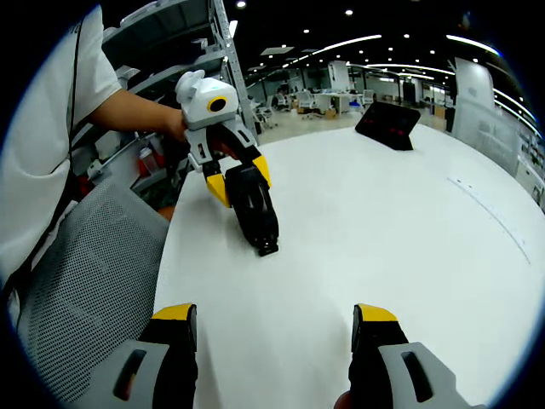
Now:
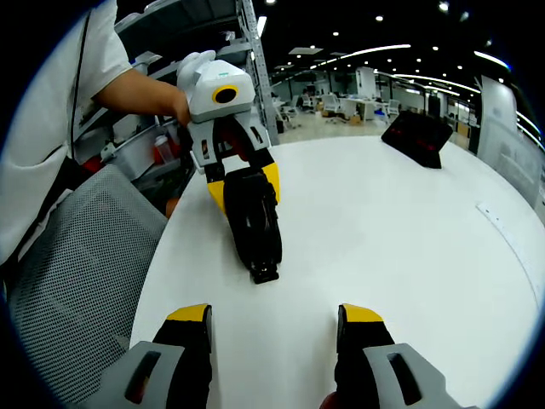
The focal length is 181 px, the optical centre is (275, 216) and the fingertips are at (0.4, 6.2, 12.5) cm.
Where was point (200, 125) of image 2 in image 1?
[195, 132]
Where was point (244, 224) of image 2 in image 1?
[248, 205]
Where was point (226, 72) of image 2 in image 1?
[217, 85]
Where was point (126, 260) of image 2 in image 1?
[134, 264]
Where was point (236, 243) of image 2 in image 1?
[240, 225]
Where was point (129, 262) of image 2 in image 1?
[138, 265]
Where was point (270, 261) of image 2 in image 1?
[270, 236]
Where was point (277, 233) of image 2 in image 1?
[273, 214]
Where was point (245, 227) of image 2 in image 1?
[248, 208]
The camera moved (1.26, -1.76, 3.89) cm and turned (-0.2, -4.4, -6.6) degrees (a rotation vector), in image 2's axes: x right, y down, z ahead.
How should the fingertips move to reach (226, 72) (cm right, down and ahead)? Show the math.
In image 1: (217, 85)
Lens distortion: too large to triangulate
Estimated depth ≈ 13.7 cm
Right of the camera ≈ -5.0 cm
Down from the camera ≈ -15.0 cm
Offset = (right, down, depth) - fingertips = (-5.0, -15.0, 13.7) - (0.4, 6.2, 12.5) = (-5.4, -21.2, 1.2) cm
Would the fingertips close on that exact spot? no
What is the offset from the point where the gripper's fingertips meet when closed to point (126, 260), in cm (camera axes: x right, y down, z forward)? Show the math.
In image 1: (134, 264)
Lens distortion: too large to triangulate
Estimated depth ≈ 19.8 cm
Right of the camera ≈ -22.4 cm
Down from the camera ≈ 6.6 cm
Offset = (right, down, depth) - fingertips = (-22.4, 6.6, 19.8) - (0.4, 6.2, 12.5) = (-22.8, 0.4, 7.3) cm
Would the fingertips close on that exact spot? no
